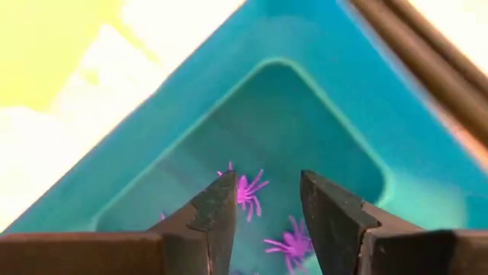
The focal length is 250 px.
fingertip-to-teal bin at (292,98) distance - 2.4 inches
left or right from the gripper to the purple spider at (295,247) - right
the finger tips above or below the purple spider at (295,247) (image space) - above
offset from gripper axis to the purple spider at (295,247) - right: 0.7 inches, down: 2.5 inches
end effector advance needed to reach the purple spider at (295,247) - 0.9 inches
